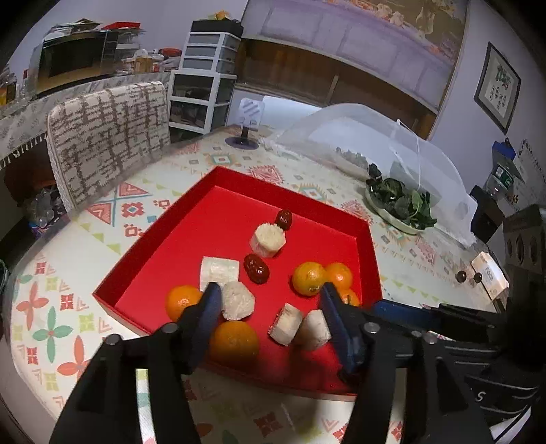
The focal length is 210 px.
what depth is point [258, 99] at
In cm, please. Digits only. 132.0
Work out whether the red tray seen at [290, 193] or the chair seen at [109, 137] is the more distant one. chair
Is point [338, 214] further back in the scene than the phone stand seen at [247, 116]? Nope.
How far away does point [358, 159] sit from the point where this was shot, in cm? Digits only. 52.6
What's the depth to point [118, 188], in cm? Digits only. 24.1
Tell me the distance from the viewpoint to point [419, 260]. In cm, please. Digits only. 31.8
For this photo, is point [300, 366] or point [192, 272] closer to the camera? point [300, 366]
